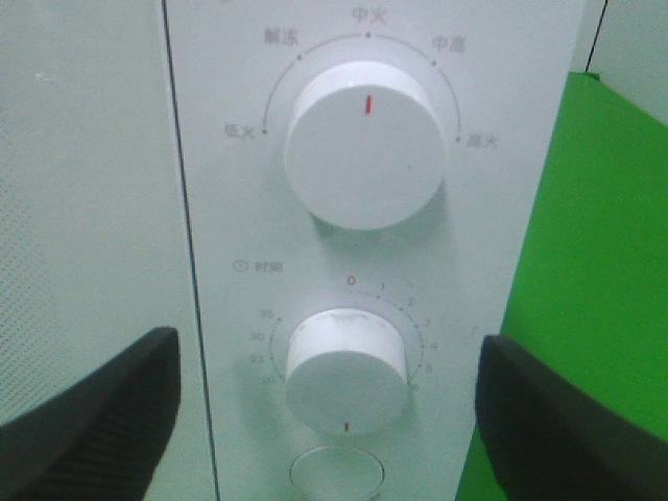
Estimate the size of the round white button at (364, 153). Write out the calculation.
True size: about 3.8 cm
Edges: (350, 228), (383, 63)
Apparent size = sqrt((383 - 350)^2 + (228 - 63)^2) = 168 px
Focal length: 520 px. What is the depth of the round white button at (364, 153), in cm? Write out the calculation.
Depth = focal length * true size / apparent size = 520 * 3.8 / 168 = 11.8 cm
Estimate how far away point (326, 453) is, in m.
0.19
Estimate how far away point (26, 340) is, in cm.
15.7
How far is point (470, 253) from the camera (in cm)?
14.6
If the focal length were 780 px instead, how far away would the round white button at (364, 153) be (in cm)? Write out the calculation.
Depth = focal length * true size / apparent size = 780 * 3.8 / 168 = 17.6 cm
